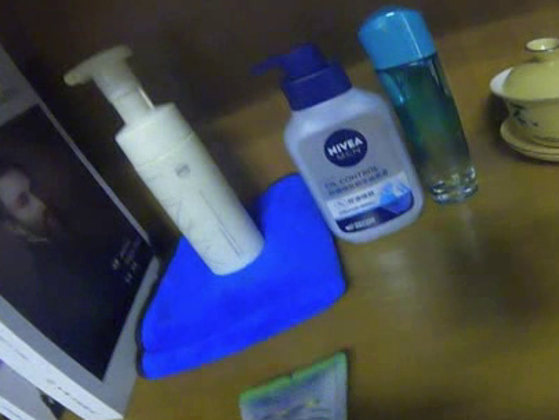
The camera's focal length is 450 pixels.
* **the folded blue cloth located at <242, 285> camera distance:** 26.8 cm
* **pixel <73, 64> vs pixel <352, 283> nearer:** Pixel <352, 283>
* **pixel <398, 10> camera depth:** 21.8 cm
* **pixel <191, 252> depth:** 34.1 cm
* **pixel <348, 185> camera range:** 26.1 cm
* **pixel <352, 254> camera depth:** 28.2 cm
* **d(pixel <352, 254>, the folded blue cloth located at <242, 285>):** 7.3 cm
